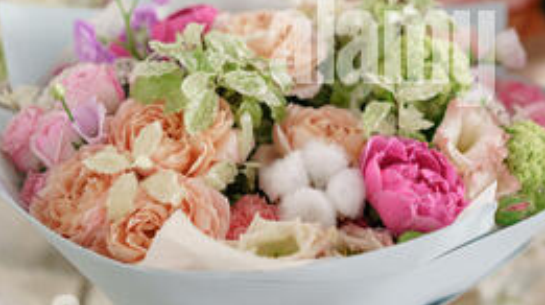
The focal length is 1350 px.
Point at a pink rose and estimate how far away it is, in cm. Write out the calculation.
Position in the image: (410, 184)
Opposite edges: (366, 147), (452, 220)
Apparent span = √((452 − 366)² + (220 − 147)²) = 113 px
True span ≈ 5.8 cm
Distance from the camera = focal length × true span / apparent span = 1350 × 5.8 / 113 = 69.3 cm
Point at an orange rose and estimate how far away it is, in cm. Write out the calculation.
Position in the image: (178, 138)
Opposite edges: (109, 122), (243, 157)
Apparent span = √((243 − 109)² + (157 − 122)²) = 138 px
True span ≈ 7.2 cm
Distance from the camera = focal length × true span / apparent span = 1350 × 7.2 / 138 = 70.4 cm
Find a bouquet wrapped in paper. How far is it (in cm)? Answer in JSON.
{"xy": [278, 161], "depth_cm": 70.9}
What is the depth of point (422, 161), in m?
0.708
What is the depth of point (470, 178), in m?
0.720
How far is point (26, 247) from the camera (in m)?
1.073
